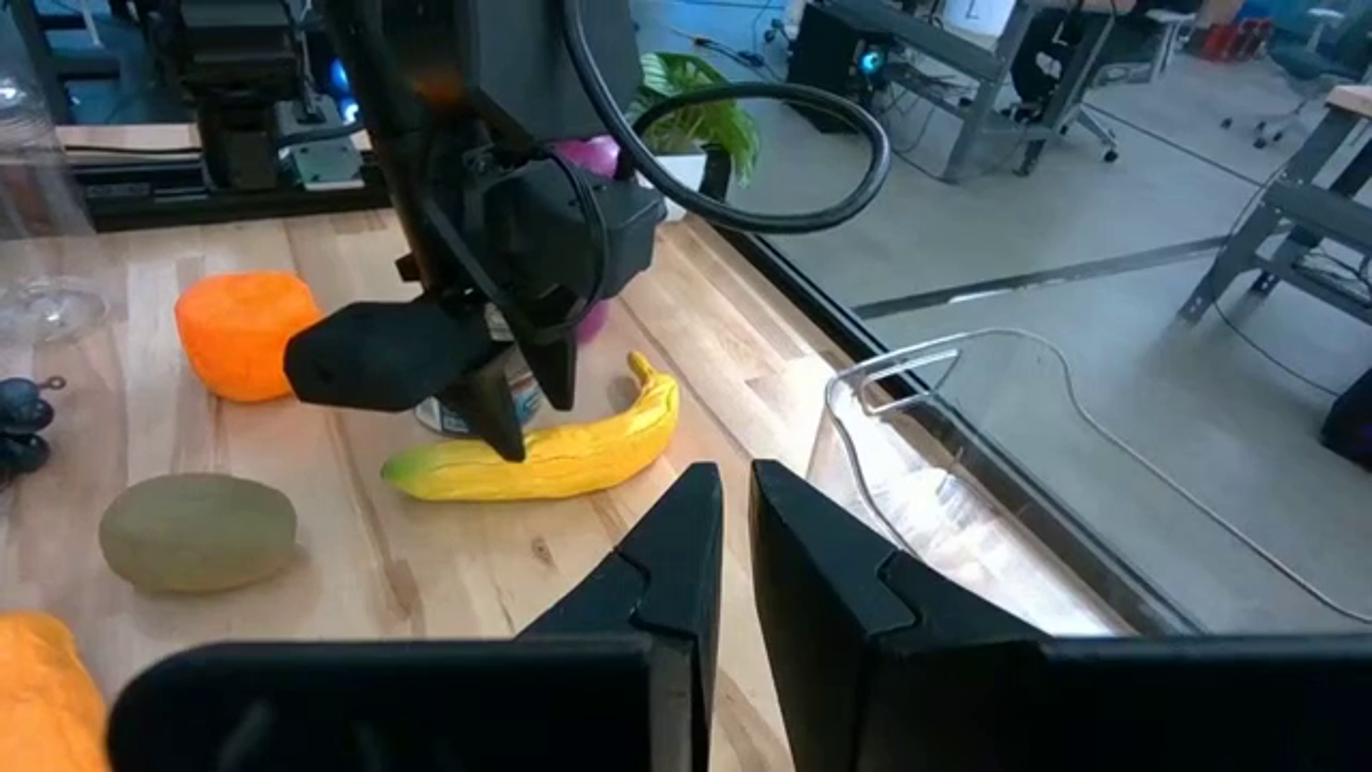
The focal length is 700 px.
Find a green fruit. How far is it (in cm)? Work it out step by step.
Position in the image: (198, 528)
Opposite edges: (197, 474), (197, 590)
Span in the image = 590 − 474 = 116 px
Real span ≈ 4.9 cm
Distance from the camera = focal length × real span / span in the image = 700 × 4.9 / 116 = 29.6 cm
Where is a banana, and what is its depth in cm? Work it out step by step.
Position in the image: (588, 457)
Opposite edges: (437, 499), (677, 395)
Span in the image = √((677 − 437)² + (499 − 395)²) = 262 px
Real span ≈ 14.4 cm
Distance from the camera = focal length × real span / span in the image = 700 × 14.4 / 262 = 38.5 cm
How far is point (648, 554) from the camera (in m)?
0.074
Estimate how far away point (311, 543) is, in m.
0.334
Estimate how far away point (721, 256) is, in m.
0.619
